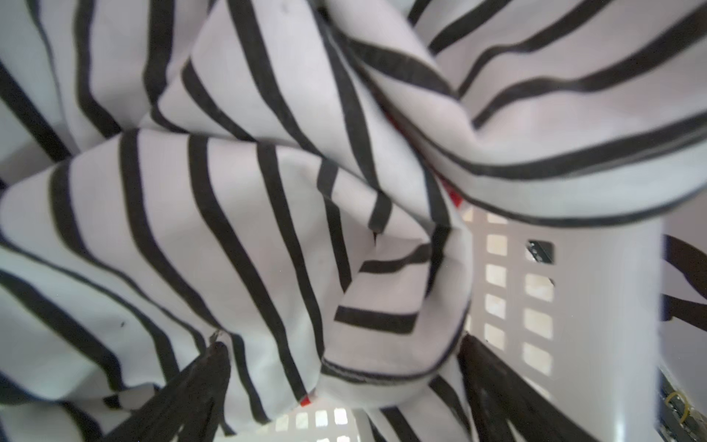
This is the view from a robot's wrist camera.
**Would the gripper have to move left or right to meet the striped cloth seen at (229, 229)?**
left

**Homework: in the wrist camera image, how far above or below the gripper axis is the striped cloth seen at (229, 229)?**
up: 0.047 m

